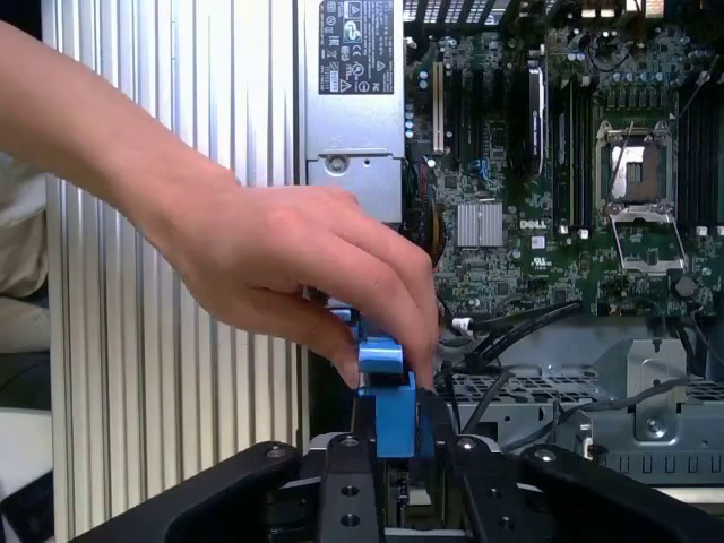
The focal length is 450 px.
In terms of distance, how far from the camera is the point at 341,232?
0.20 metres

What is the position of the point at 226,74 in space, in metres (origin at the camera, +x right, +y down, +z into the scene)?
(-0.142, -0.211, 0.463)

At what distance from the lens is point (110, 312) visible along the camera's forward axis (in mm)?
469

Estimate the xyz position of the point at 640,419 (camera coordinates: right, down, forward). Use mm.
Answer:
(231, 119, 367)

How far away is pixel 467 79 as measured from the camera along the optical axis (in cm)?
43.4

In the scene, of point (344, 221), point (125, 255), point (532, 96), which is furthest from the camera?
point (125, 255)

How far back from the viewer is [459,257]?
17.42 inches

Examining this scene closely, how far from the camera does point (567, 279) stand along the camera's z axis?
17.47 inches

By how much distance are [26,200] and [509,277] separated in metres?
0.52

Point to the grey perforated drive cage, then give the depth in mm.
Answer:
(598, 388), 406 mm

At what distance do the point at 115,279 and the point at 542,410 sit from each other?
43.5 cm

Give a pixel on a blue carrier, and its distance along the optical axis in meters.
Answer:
[389, 396], 0.167 meters

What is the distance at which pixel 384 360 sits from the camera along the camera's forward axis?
16.6 centimetres

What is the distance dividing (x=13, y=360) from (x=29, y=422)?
0.319ft

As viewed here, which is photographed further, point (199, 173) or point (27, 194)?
point (27, 194)

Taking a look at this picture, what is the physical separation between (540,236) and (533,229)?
1.0cm

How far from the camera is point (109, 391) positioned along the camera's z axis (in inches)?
18.60

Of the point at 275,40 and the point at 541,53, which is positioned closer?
the point at 541,53

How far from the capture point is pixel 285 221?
19.0 cm
